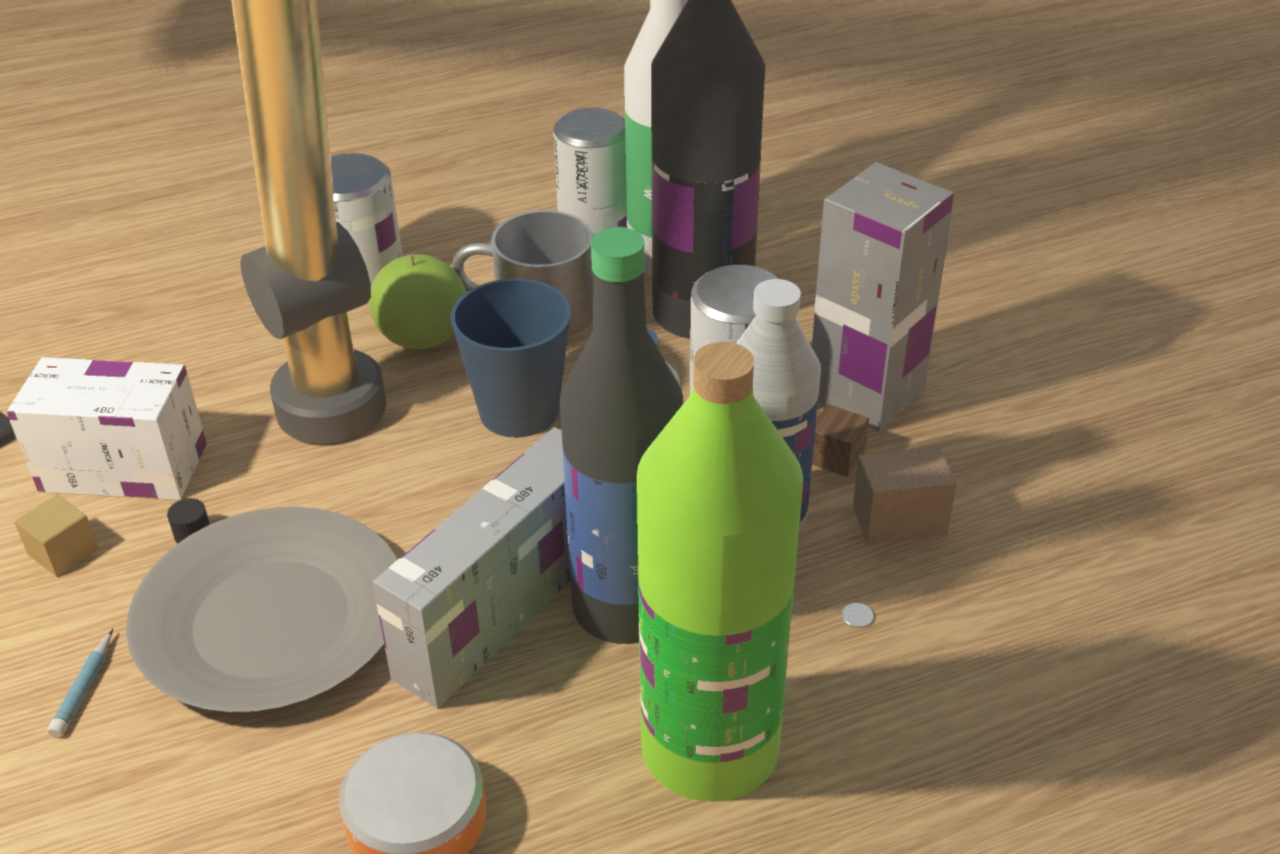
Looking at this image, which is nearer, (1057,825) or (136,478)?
(1057,825)

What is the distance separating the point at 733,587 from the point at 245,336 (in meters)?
0.641

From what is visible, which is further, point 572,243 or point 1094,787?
point 572,243

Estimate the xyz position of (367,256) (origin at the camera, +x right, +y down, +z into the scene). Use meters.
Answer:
(-0.235, -0.147, 1.256)

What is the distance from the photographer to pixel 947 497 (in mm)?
1037

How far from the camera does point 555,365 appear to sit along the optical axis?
111.1cm

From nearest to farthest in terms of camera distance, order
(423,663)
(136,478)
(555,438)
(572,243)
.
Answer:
(423,663), (555,438), (136,478), (572,243)

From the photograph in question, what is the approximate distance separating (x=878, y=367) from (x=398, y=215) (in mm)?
522

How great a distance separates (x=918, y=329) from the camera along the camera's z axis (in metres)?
1.121

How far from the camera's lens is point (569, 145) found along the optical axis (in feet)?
4.126

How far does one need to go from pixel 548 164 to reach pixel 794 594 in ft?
2.009

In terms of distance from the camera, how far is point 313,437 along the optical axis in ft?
3.728

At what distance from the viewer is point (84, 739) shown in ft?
3.065

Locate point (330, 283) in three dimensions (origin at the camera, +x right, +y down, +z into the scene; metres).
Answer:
(-0.226, -0.105, 1.067)

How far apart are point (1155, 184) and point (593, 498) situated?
790 millimetres

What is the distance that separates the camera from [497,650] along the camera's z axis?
98.4cm

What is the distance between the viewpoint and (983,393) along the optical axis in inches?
46.60
